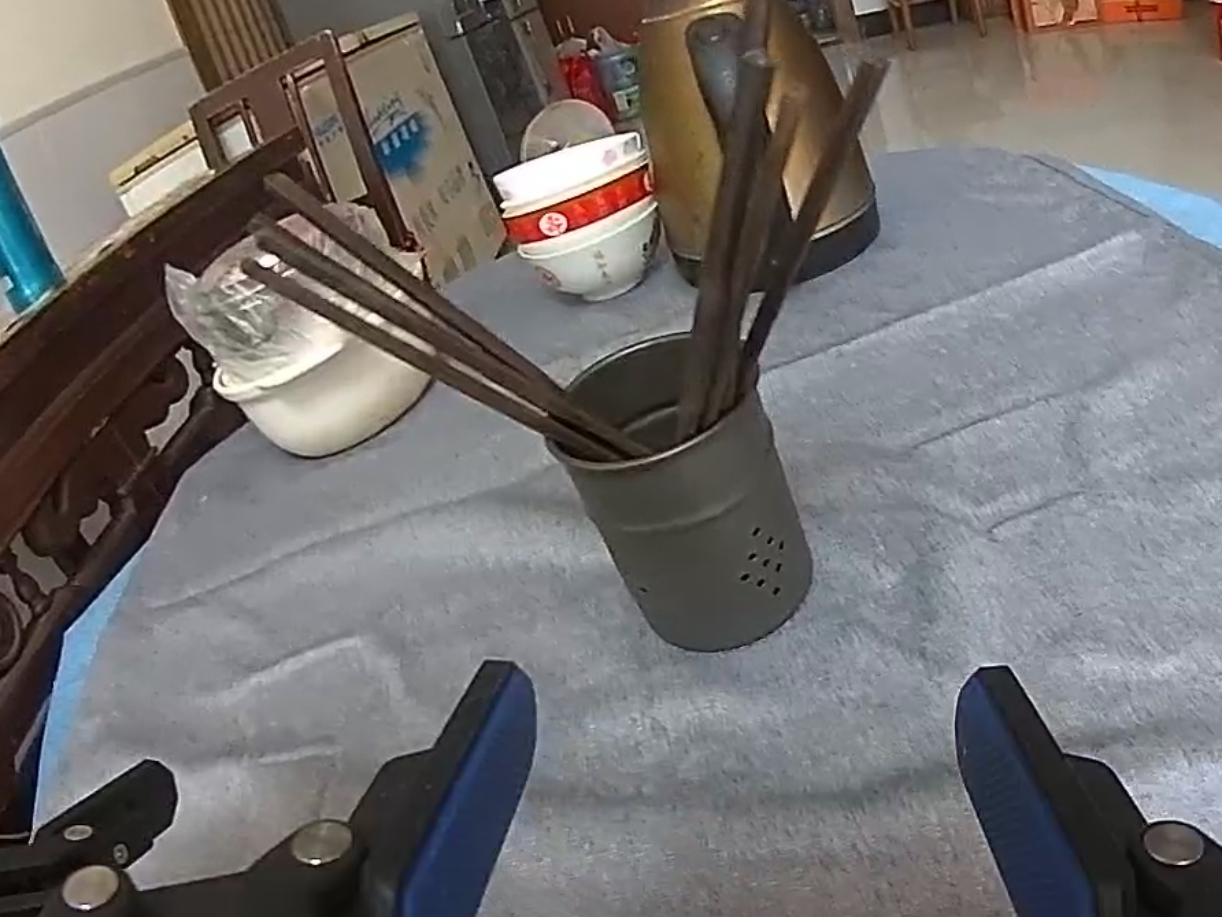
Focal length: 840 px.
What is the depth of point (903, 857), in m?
0.24
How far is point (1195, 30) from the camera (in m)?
3.08
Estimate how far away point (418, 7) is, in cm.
246.1
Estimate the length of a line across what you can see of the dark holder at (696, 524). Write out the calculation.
True size ≈ 12.6 cm
Opposite edges: (617, 352), (770, 632)
Size in the image = √((770 - 617)² + (632 - 352)²) = 319 px
